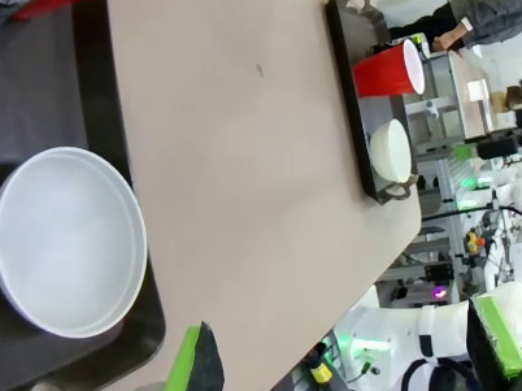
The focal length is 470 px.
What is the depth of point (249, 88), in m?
0.57
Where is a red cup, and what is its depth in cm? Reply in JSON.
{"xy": [394, 72], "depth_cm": 80.8}
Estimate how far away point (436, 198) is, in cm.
247.6
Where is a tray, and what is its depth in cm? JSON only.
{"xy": [356, 24], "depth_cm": 87.8}
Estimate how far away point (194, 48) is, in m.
0.48
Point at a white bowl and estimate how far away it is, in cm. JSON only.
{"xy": [68, 240], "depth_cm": 29.5}
